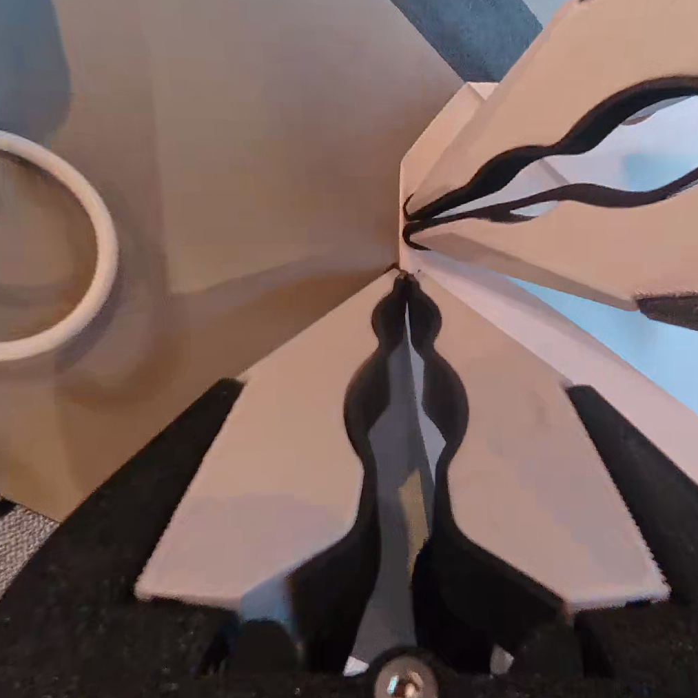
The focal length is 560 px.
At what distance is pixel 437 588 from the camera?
16.7 centimetres

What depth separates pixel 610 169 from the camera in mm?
169

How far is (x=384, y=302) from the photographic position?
121mm

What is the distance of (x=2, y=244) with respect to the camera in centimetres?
12.4

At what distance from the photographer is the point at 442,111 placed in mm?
151

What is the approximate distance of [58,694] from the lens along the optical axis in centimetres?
6.0

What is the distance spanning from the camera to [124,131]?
0.128 metres

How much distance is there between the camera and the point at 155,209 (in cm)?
13.2

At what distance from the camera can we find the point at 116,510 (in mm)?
79
